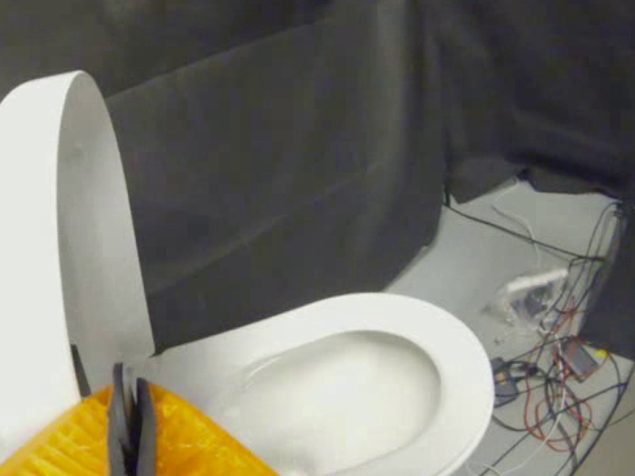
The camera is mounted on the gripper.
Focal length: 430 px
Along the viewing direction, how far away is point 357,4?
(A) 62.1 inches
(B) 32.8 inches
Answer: (B) 32.8 inches
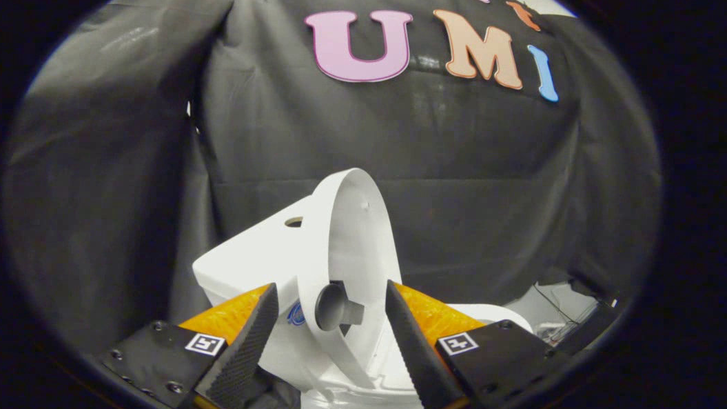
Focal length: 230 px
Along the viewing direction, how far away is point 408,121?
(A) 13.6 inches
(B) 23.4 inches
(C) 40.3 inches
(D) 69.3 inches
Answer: (B) 23.4 inches
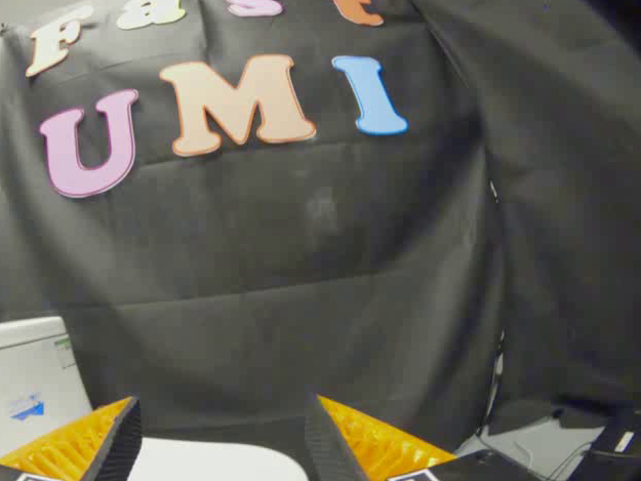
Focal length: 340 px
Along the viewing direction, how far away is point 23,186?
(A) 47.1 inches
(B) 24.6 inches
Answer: (B) 24.6 inches
